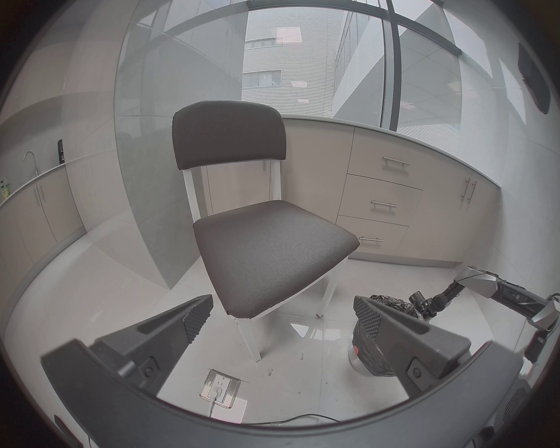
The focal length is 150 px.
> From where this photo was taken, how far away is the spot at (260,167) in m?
0.733 metres.
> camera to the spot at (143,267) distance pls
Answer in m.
0.612 metres.
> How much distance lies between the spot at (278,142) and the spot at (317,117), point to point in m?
0.243 metres.
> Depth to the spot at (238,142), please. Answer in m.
0.434 metres.
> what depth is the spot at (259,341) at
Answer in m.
0.513 metres.
